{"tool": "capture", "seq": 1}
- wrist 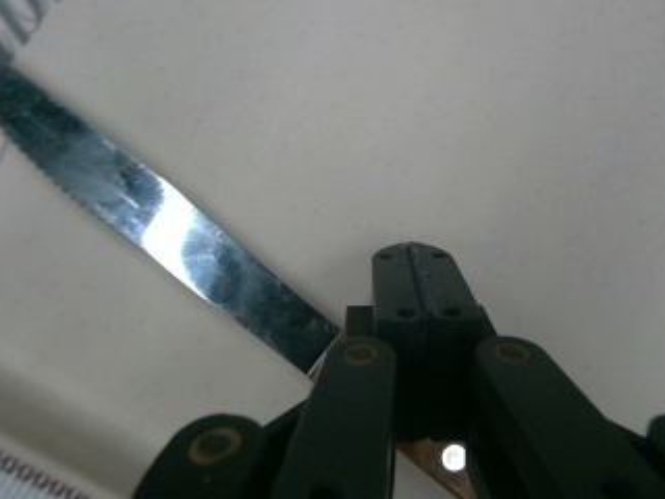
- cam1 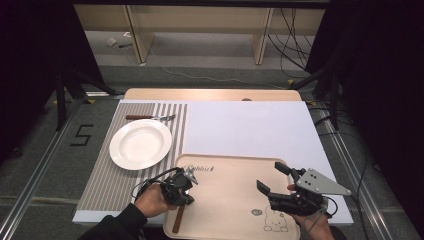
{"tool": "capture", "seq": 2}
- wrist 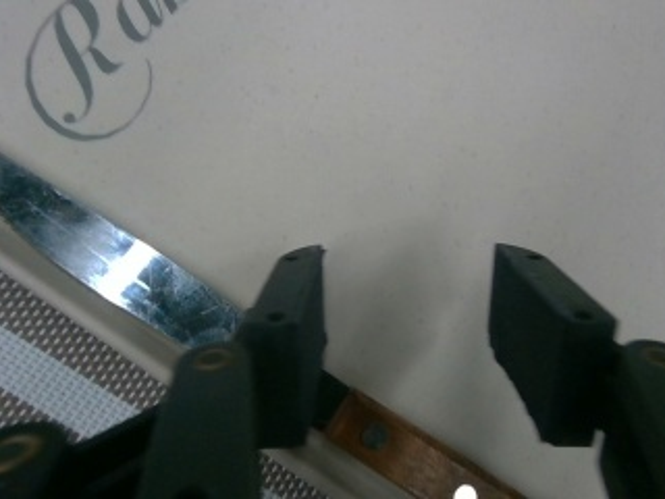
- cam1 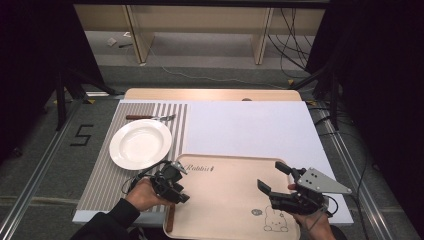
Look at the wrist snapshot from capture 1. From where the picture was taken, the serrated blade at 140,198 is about 11 cm away.
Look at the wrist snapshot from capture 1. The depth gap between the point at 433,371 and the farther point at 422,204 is 4 cm.
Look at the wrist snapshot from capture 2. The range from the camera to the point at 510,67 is 13 cm.
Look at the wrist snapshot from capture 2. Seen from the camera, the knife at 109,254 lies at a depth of 12 cm.
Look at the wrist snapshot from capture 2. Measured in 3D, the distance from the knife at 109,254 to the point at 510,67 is 12 cm.
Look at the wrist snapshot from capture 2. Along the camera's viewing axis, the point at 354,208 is 12 cm out.
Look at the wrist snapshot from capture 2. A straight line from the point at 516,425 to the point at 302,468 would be 6 cm long.
